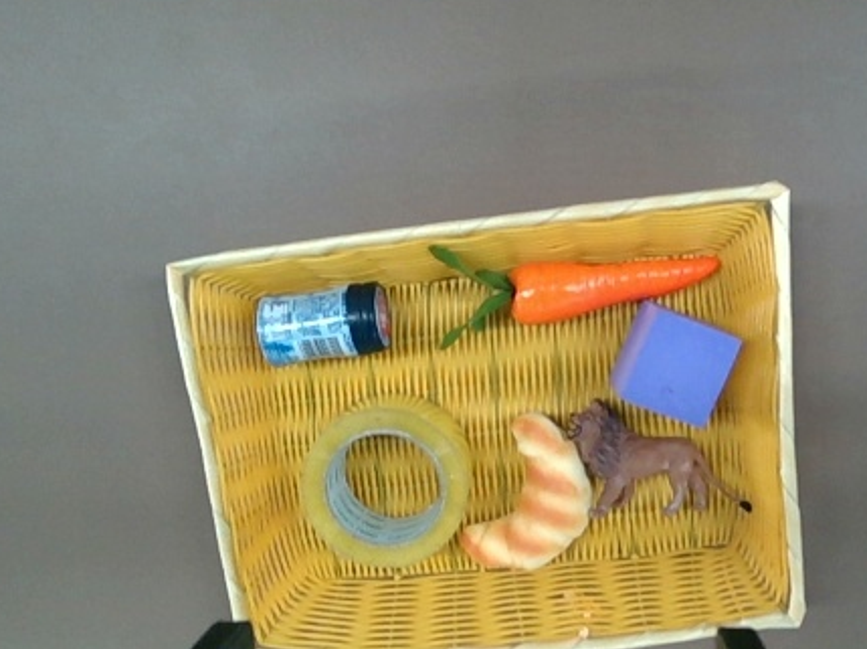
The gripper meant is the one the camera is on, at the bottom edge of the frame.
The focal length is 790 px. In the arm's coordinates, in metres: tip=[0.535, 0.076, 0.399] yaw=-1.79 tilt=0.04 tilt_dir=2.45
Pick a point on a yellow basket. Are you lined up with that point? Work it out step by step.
Yellow basket: pixel (649, 579)
Going straight down, the gripper lands at: (534, 359)
Gap right in the image ≈ 0.081 m
Gap up in the image ≈ -0.156 m
Image right, in the arm's axes = (cos(yaw), sin(yaw)) = (cos(-1.79), sin(-1.79)) = (-0.217, -0.976)
Image up, in the arm's axes = (-sin(yaw), cos(yaw)) = (0.976, -0.217)
Move = gap right · image right + gap up · image up = 0.081 · (-0.217, -0.976) + (-0.156) · (0.976, -0.217) = (-0.170, -0.045) m
Target = tip + move = (0.535, 0.076) + (-0.170, -0.045) = (0.365, 0.031) m
Length of the move = √((-0.170)² + (-0.045)²) = 0.176 m
Lined up (within 0.02 m)? 0.176 ≥ 0.02, so no
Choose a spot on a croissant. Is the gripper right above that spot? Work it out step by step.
Croissant: pixel (550, 510)
Going straight down, the gripper lands at: (534, 359)
Gap right in the image ≈ 0.011 m
Gap up in the image ≈ -0.100 m
Image right, in the arm's axes = (cos(yaw), sin(yaw)) = (cos(-1.79), sin(-1.79)) = (-0.217, -0.976)
Image up, in the arm's axes = (-sin(yaw), cos(yaw)) = (0.976, -0.217)
Move = gap right · image right + gap up · image up = 0.011 · (-0.217, -0.976) + (-0.100) · (0.976, -0.217) = (-0.100, 0.011) m
Target = tip + move = (0.535, 0.076) + (-0.100, 0.011) = (0.435, 0.087) m
Length of the move = √((-0.100)² + 0.011²) = 0.101 m
Lined up (within 0.02 m)? 0.101 ≥ 0.02, so no
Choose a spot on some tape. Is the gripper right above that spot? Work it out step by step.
Tape: pixel (358, 534)
Going straight down, the gripper lands at: (534, 359)
Gap right in the image ≈ -0.119 m
Gap up in the image ≈ -0.113 m
Image right, in the arm's axes = (cos(yaw), sin(yaw)) = (cos(-1.79), sin(-1.79)) = (-0.217, -0.976)
Image up, in the arm's axes = (-sin(yaw), cos(yaw)) = (0.976, -0.217)
Move = gap right · image right + gap up · image up = -0.119 · (-0.217, -0.976) + (-0.113) · (0.976, -0.217) = (-0.084, 0.141) m
Target = tip + move = (0.535, 0.076) + (-0.084, 0.141) = (0.451, 0.217) m
Length of the move = √((-0.084)² + 0.141²) = 0.164 m
Lined up (within 0.02 m)? 0.164 ≥ 0.02, so no
